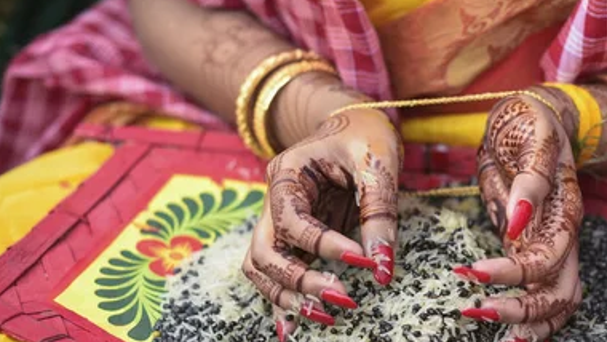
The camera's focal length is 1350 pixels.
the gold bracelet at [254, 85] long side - 63 mm.
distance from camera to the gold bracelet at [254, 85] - 829 mm.
